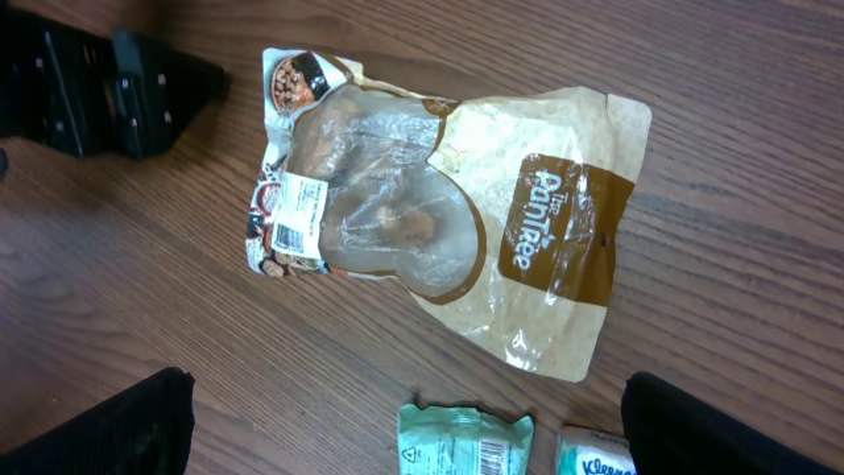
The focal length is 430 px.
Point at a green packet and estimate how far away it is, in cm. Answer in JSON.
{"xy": [458, 441], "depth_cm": 24.7}
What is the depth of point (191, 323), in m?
0.320
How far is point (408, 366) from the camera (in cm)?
27.5
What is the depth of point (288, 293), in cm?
29.8
